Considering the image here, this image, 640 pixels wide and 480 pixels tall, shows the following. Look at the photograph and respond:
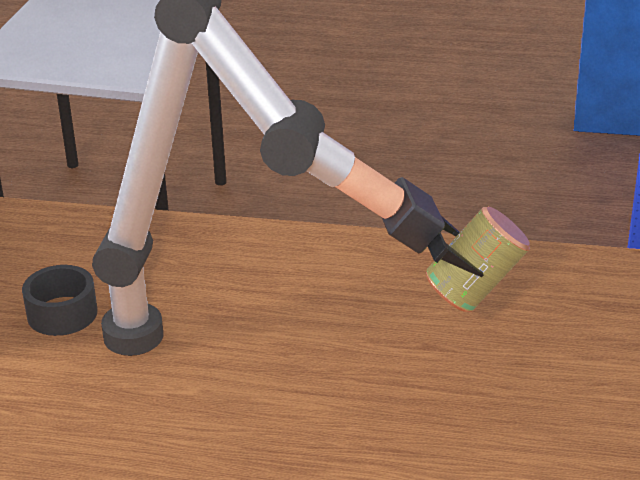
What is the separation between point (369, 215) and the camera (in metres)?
3.136

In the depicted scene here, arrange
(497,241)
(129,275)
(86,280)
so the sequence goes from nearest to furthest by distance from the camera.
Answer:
(497,241) → (129,275) → (86,280)

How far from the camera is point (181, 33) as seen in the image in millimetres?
1484

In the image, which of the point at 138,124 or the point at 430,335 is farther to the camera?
the point at 430,335

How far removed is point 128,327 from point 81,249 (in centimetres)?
25.3

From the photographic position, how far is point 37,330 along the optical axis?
71.20 inches

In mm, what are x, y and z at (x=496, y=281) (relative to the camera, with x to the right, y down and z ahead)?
(208, 49, 1603)

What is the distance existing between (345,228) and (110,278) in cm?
42.5

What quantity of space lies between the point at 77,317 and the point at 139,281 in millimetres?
127

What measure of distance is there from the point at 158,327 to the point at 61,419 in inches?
7.07

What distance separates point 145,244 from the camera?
171.2 centimetres

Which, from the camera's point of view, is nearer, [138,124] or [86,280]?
[138,124]

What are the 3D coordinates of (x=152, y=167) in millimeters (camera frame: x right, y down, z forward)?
(-198, -86, 1608)

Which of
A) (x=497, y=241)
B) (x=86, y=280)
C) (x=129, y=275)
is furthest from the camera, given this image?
(x=86, y=280)

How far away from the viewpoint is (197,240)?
197.8 cm

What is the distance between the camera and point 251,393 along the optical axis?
5.576ft

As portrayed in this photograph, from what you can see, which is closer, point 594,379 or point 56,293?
point 594,379

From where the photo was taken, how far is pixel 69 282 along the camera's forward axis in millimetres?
1858

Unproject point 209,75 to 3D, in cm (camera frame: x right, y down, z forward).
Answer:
(-25.0, -37.3, 308.9)

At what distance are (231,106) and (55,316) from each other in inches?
72.74

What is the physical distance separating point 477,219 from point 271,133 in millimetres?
284

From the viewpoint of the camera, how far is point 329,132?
345.1cm

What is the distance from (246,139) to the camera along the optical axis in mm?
3431
